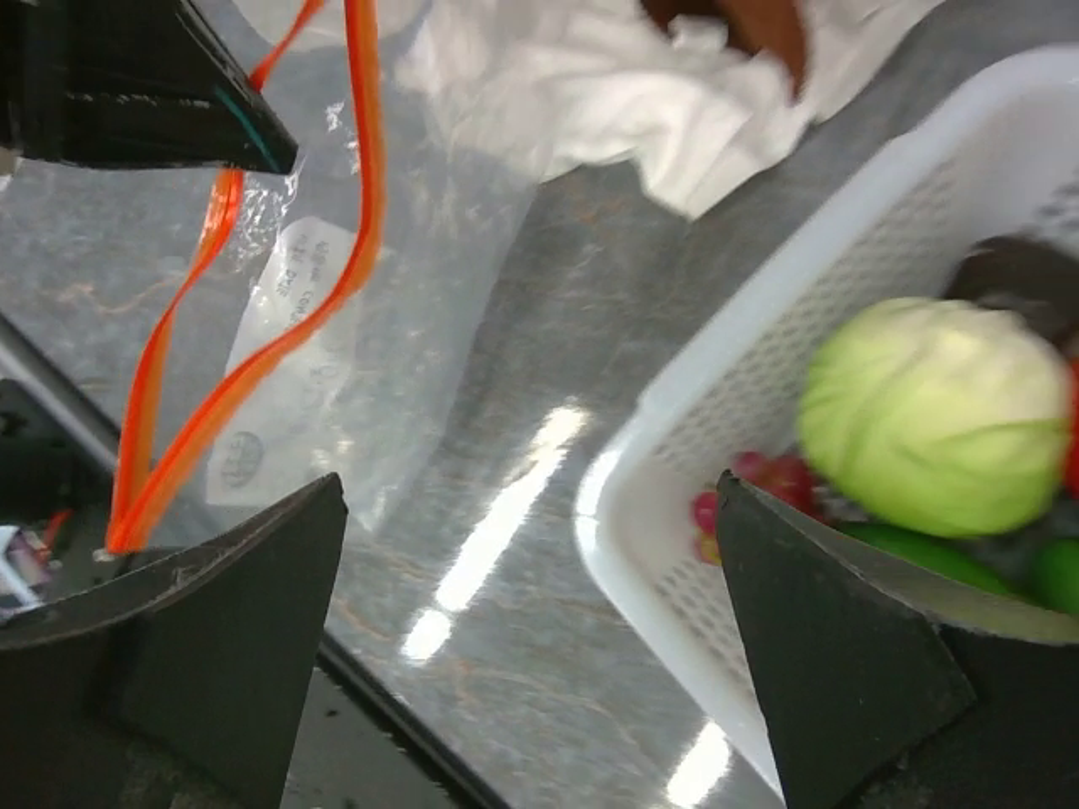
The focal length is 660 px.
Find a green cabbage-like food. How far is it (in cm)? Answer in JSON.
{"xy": [934, 412], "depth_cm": 23.0}
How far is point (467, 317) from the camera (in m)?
0.406
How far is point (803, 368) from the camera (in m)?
0.304
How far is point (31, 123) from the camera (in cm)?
18.6
